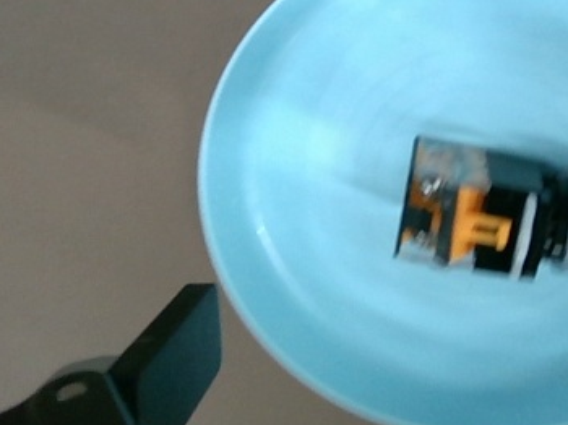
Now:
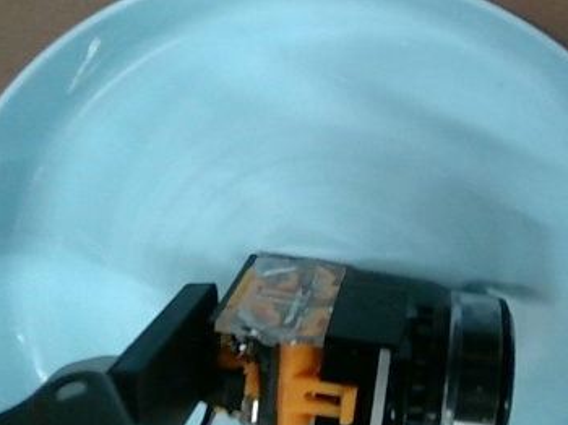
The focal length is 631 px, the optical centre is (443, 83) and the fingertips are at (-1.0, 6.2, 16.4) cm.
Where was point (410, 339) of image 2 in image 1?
[550, 189]
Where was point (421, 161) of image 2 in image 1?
[544, 66]
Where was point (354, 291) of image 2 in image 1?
[499, 161]
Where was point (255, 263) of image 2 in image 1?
[420, 143]
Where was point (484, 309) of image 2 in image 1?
out of view
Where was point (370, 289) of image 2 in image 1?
[510, 161]
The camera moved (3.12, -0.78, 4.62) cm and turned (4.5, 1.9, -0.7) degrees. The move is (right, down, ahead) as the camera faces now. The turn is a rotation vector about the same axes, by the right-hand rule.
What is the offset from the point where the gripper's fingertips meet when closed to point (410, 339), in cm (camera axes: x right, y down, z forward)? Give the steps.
In image 1: (550, 189)
Lens distortion: small
Without the rotation = (550, 189) rotated by (-4.5, -1.9, 0.7) degrees = (529, 241)
Parallax in x = 529 − 410 = 119 px
Pixels from centre = 529 − 443 = 86 px
Depth = (focal length × move right − pixels from centre × move ahead) ÷ parallax = (631 × 3.12 − 86 × 4.62) ÷ 119 = (1968.72 − 397.32) ÷ 119 = 1571.4 ÷ 119 = 13.2 cm
Right of the camera = (x − centre x) × depth ÷ focal length = (410 − 443) × 13.2 ÷ 631 = -0.7 cm
Down from the camera = (y − centre y) × depth ÷ focal length = (339 − 83) × 13.2 ÷ 631 = 5.4 cm
From the fingertips = (right, down, depth) − fingertips = (-0.7, 5.4, 13.2) − (-1.0, 6.2, 16.4) = (0.3, -0.8, -3.2) cm
Between the fingers? maybe
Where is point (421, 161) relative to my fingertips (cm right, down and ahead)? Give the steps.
In image 1: (544, 66)
Lens distortion: small
Without the rotation = (544, 66) rotated by (-4.5, -1.9, 0.7) degrees = (523, 117)
Parallax in x = 523 − 421 = 102 px
Pixels from centre = 523 − 443 = 80 px
Depth = (focal length × move right − pixels from centre × move ahead) ÷ parallax = (631 × 3.12 − 80 × 4.62) ÷ 102 = (1968.72 − 369.6) ÷ 102 = 1599.12 ÷ 102 = 15.7 cm
Right of the camera = (x − centre x) × depth ÷ focal length = (421 − 443) × 15.7 ÷ 631 = -0.5 cm
Down from the camera = (y − centre y) × depth ÷ focal length = (161 − 83) × 15.7 ÷ 631 = 1.9 cm
From the fingertips = (right, down, depth) − fingertips = (-0.5, 1.9, 15.7) − (-1.0, 6.2, 16.4) = (0.5, -4.3, -0.7) cm
Between the fingers? no
